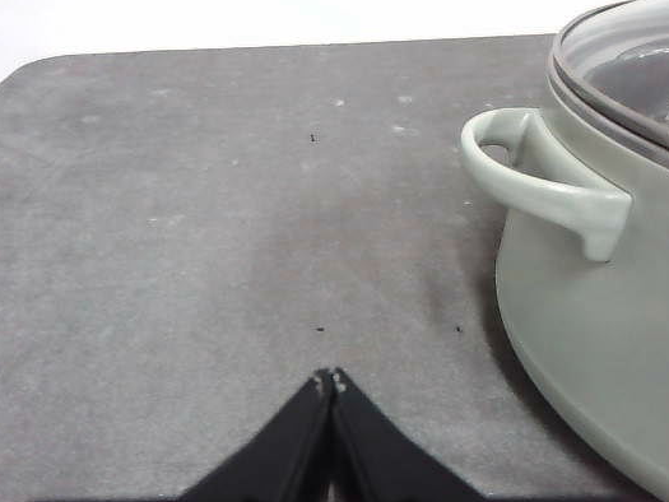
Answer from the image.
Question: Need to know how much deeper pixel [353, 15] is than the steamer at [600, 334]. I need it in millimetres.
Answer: 554

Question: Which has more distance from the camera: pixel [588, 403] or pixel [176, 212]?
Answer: pixel [176, 212]

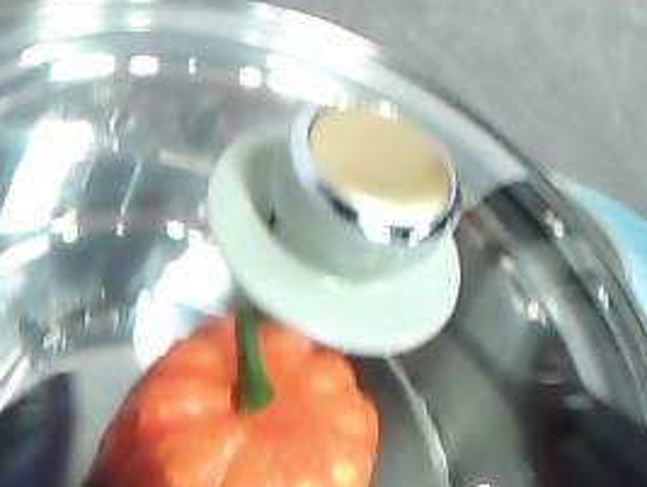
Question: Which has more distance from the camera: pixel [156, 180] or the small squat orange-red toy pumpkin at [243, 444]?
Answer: pixel [156, 180]

